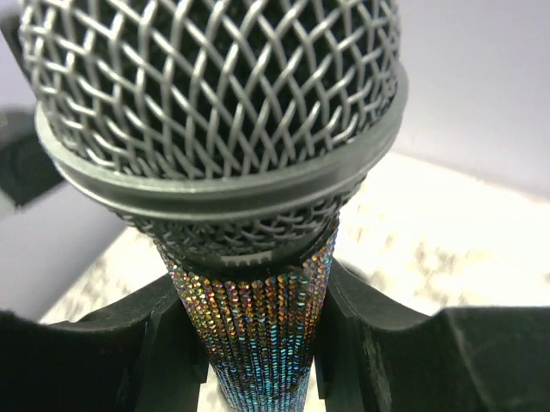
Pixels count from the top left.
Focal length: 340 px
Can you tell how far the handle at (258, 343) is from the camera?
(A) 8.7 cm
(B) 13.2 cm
A
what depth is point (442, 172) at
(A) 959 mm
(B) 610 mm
B
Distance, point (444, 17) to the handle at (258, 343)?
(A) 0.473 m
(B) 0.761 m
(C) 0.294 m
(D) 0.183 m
A
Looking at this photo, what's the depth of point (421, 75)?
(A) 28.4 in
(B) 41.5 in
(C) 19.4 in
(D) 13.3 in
C
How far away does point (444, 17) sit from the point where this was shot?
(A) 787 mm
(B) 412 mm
B
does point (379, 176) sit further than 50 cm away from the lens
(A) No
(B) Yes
B
